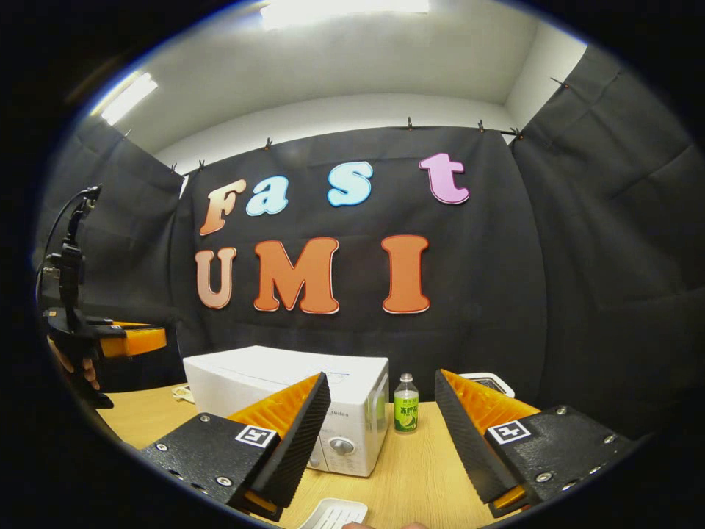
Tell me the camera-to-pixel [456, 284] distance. 72.3 centimetres.
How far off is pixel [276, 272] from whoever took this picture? 86.9 centimetres.
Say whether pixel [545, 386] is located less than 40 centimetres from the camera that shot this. No.
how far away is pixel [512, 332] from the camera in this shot 62.6 centimetres.
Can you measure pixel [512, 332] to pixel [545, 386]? 29.3 centimetres.
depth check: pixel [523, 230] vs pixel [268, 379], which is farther Pixel [523, 230].
